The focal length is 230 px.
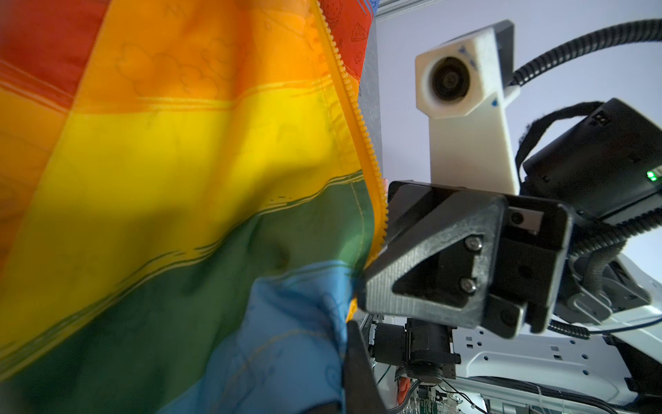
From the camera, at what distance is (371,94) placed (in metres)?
0.557

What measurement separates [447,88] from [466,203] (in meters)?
0.054

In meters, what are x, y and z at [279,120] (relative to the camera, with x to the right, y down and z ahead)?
(-0.027, -0.038, 0.115)

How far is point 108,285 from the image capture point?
0.286 ft

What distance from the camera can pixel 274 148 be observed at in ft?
0.383

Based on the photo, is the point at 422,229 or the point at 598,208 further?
the point at 598,208

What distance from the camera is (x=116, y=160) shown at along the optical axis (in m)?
0.086

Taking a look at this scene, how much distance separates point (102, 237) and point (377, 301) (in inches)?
4.12

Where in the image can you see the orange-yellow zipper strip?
(359, 118)

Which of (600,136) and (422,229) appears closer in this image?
(422,229)

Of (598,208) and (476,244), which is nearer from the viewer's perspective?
(476,244)

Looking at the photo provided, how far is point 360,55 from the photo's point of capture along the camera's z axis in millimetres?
276

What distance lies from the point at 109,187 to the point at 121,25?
0.193ft

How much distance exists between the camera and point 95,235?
0.274ft

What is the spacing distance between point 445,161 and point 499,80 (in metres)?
0.044

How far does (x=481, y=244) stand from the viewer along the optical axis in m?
0.104

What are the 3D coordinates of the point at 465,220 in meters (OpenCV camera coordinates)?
(0.055, 0.007, 0.098)

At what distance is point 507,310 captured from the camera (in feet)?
0.361
